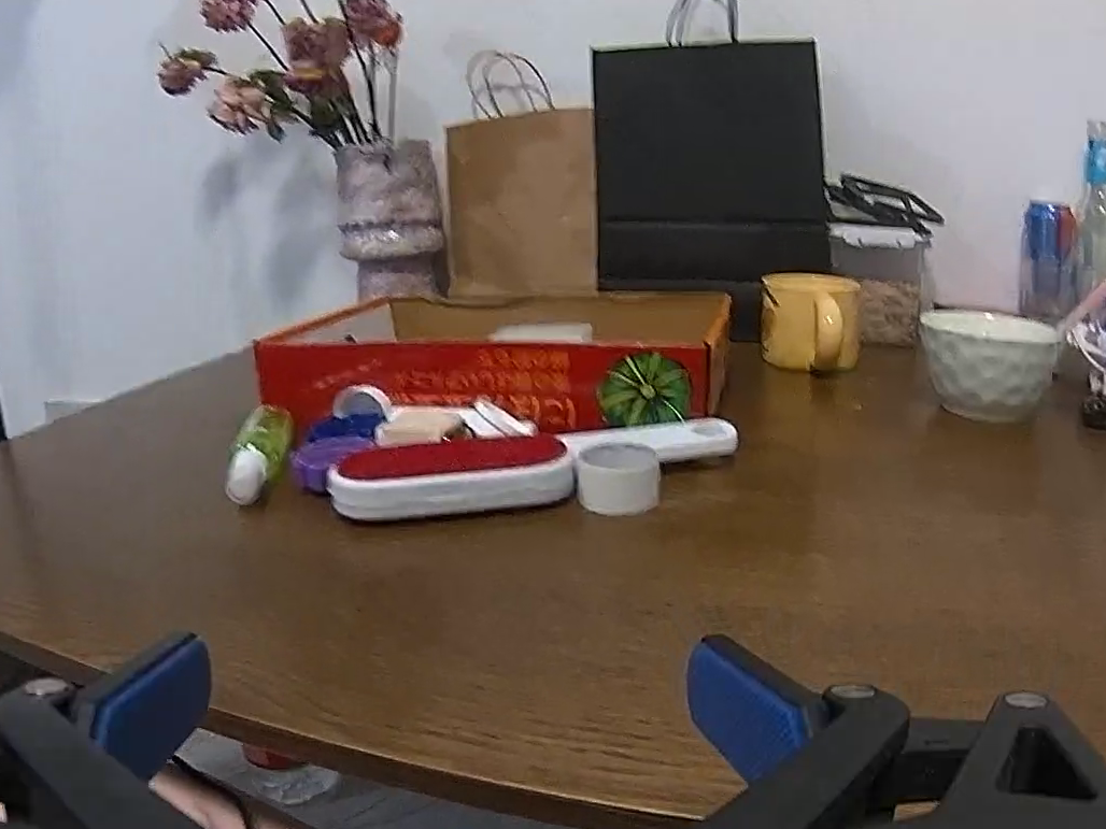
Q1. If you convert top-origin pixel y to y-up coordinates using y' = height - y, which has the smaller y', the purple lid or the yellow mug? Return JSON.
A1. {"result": "the purple lid"}

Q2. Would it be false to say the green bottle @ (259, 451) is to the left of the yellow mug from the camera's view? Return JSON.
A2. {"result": "no"}

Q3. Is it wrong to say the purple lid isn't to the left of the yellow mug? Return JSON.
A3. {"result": "yes"}

